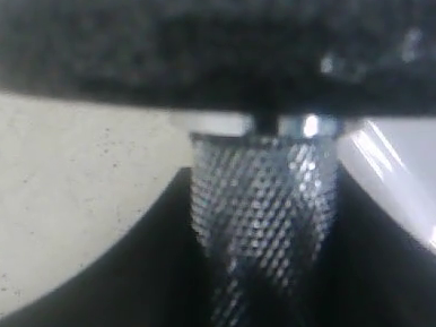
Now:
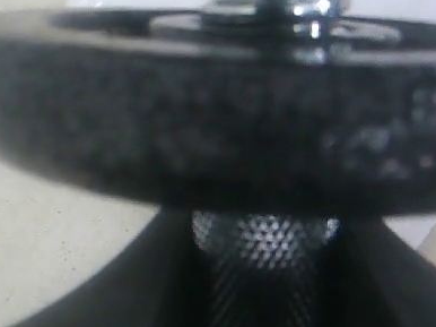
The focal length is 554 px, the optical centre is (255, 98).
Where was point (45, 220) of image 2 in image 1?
[80, 115]
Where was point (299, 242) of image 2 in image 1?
moved
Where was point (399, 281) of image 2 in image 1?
on the gripper
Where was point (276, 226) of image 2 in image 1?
moved
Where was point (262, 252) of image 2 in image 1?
moved
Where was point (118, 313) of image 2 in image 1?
on the gripper
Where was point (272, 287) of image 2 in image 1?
moved
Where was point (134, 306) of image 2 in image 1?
on the gripper
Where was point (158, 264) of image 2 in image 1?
on the gripper
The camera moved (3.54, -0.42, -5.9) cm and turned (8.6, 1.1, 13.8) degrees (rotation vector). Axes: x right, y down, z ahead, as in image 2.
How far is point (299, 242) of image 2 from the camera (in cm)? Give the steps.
In image 1: it moved, so can't triangulate
Depth by eye ~ 9.3 cm
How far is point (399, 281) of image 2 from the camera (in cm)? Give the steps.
In image 1: it moves with the camera, so can't triangulate
Depth by eye ~ 8.0 cm
